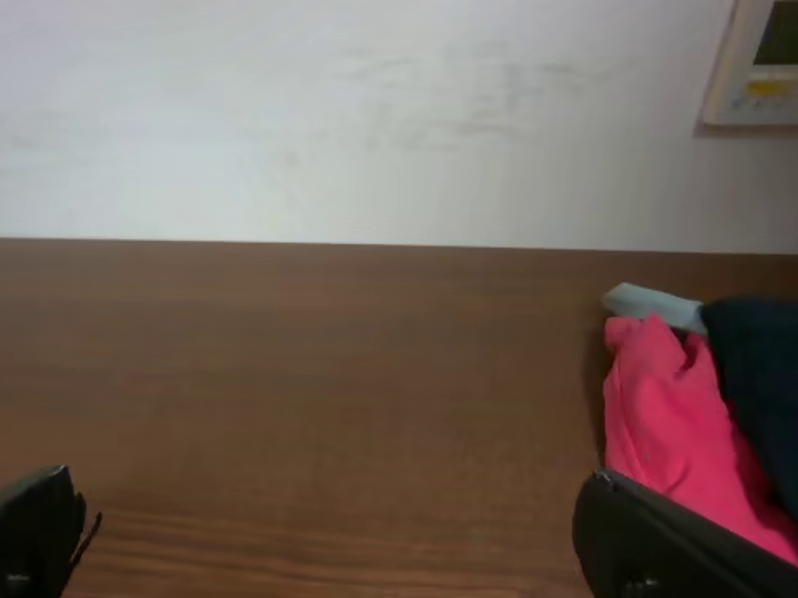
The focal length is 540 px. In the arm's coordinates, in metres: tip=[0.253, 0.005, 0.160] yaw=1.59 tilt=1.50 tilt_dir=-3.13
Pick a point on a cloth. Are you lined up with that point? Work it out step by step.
Cloth: at (787, 346)
Where the gripper would land if lowered straight down: below the image
Gap right in the image ≈ 0.289 m
Gap up in the image ≈ 0.217 m
Image right, in the arm's axes = (cos(yaw), sin(yaw)) = (cos(1.59), sin(1.59)) = (-0.019, 1.000)
Image up, in the arm's axes = (-sin(yaw), cos(yaw)) = (-1.000, -0.019)
Move = gap right · image right + gap up · image up = 0.289 · (-0.019, 1.000) + 0.217 · (-1.000, -0.019) = (-0.222, 0.285) m
Goal = tip + move = (0.253, 0.005) + (-0.222, 0.285) = (0.031, 0.290) m
Distance to move = √((-0.222)² + 0.285²) = 0.361 m
Lined up (within 0.02 m)? 0.361 ≥ 0.02, so no
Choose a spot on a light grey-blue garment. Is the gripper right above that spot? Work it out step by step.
Light grey-blue garment: at (632, 301)
Where the gripper would land if lowered straight down: below the image
Gap right in the image ≈ 0.246 m
Gap up in the image ≈ 0.317 m
Image right, in the arm's axes = (cos(yaw), sin(yaw)) = (cos(1.59), sin(1.59)) = (-0.019, 1.000)
Image up, in the arm's axes = (-sin(yaw), cos(yaw)) = (-1.000, -0.019)
Move = gap right · image right + gap up · image up = 0.246 · (-0.019, 1.000) + 0.317 · (-1.000, -0.019) = (-0.322, 0.240) m
Goal = tip + move = (0.253, 0.005) + (-0.322, 0.240) = (-0.069, 0.245) m
Distance to move = √((-0.322)² + 0.240²) = 0.402 m
Lined up (within 0.02 m)? 0.402 ≥ 0.02, so no
